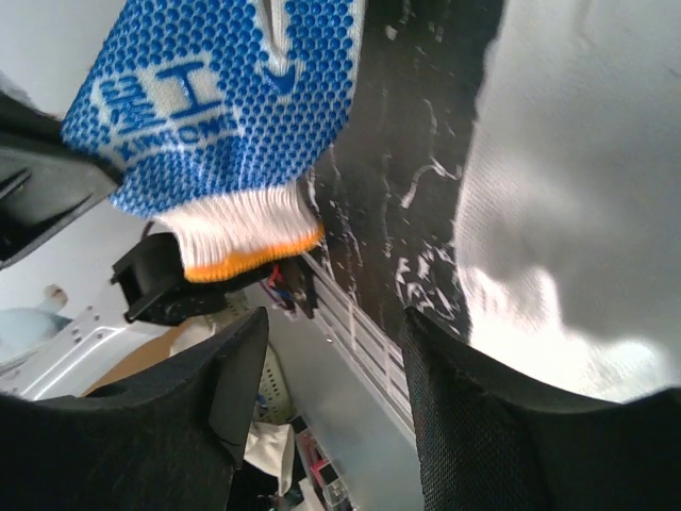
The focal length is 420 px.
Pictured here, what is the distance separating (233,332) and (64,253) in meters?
0.679

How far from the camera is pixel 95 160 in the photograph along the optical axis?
0.155 m

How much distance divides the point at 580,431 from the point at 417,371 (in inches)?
2.91

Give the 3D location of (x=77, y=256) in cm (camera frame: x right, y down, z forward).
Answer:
(-42.5, -0.7, 66.5)

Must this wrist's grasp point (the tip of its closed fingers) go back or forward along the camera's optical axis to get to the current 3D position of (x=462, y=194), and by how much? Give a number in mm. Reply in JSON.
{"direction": "forward", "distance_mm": 20}

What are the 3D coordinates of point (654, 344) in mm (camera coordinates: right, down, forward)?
(93, 25, 122)

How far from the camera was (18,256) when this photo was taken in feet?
0.599

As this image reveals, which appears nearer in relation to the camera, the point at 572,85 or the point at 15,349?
the point at 572,85

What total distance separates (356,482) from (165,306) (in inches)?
16.32

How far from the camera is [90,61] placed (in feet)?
1.808

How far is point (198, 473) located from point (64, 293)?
0.741 meters

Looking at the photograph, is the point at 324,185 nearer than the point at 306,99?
No

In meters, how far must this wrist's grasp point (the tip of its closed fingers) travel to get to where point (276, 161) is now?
0.064

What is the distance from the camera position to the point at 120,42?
5.47 inches

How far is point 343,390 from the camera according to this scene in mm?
464

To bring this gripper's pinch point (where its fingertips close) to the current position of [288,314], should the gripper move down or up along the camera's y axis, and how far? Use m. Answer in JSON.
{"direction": "down", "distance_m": 0.049}

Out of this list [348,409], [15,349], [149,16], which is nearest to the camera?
[149,16]

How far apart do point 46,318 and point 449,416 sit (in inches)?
30.87

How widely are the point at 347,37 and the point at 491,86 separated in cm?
5.1

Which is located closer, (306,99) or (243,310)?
(306,99)

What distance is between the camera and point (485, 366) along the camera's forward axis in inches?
3.52

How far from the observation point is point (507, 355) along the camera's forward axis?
0.186 metres

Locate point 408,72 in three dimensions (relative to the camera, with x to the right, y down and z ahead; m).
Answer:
(0.027, -0.076, 0.168)

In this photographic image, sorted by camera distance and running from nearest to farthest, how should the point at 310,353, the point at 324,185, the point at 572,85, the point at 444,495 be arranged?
the point at 444,495 → the point at 572,85 → the point at 324,185 → the point at 310,353

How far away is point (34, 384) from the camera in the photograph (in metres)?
0.404

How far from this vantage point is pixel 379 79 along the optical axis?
186 mm

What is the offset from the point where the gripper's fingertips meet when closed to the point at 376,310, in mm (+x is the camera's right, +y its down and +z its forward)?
(27, 16, 146)
